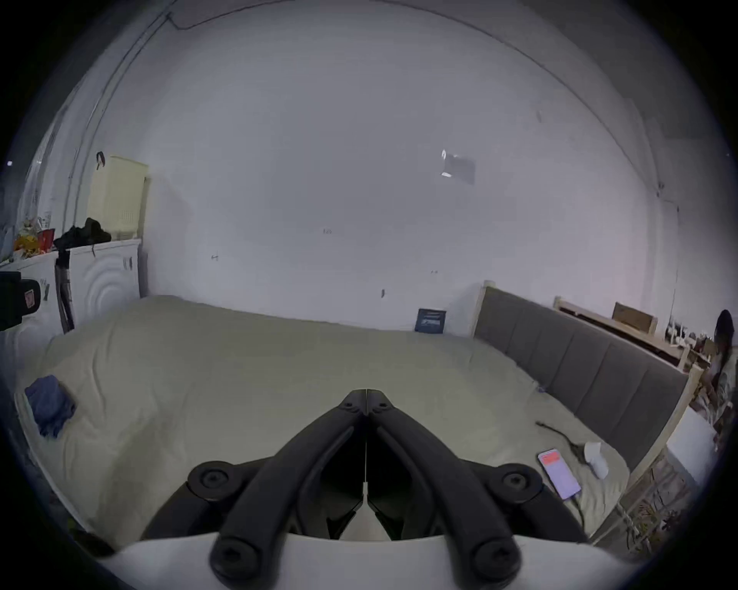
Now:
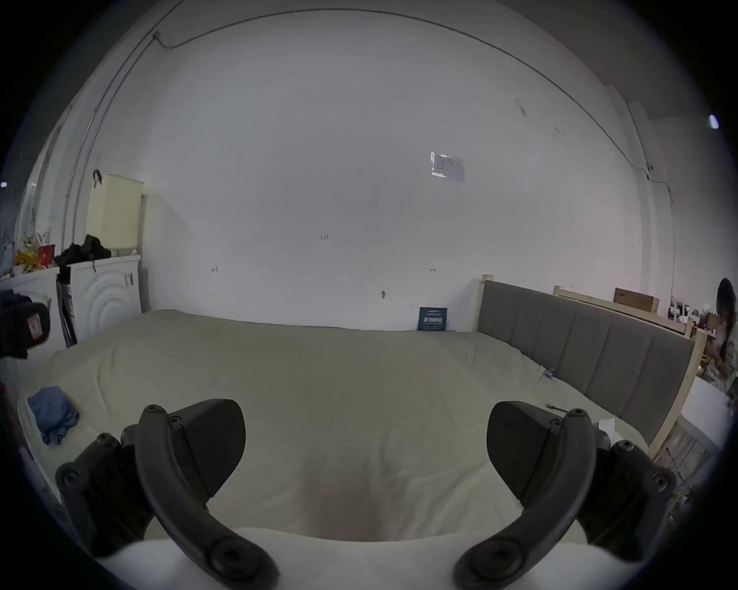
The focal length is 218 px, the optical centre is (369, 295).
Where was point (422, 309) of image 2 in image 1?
[421, 310]
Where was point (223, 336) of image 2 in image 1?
[220, 327]
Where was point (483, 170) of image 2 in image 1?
[494, 174]
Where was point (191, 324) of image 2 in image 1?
[188, 311]
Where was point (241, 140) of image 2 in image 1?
[248, 127]
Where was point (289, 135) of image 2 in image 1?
[298, 125]
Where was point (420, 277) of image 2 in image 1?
[422, 279]
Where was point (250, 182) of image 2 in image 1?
[255, 170]
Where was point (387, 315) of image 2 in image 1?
[385, 314]
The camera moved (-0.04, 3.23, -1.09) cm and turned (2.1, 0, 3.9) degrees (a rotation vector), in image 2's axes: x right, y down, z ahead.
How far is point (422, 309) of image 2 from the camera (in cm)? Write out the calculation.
Match in image 1: (421, 310)
Lens distortion: small
Corrected for the turn = (421, 310) rotated by (-2.1, 0, -3.9) degrees = (422, 314)
Disparity in y = 314 - 309 = 5 px, too small to triangulate
Estimated depth ≈ 122.9 cm
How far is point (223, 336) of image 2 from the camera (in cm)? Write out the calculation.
Match in image 1: (220, 327)
Lens distortion: too large to triangulate
Estimated depth ≈ 79.9 cm
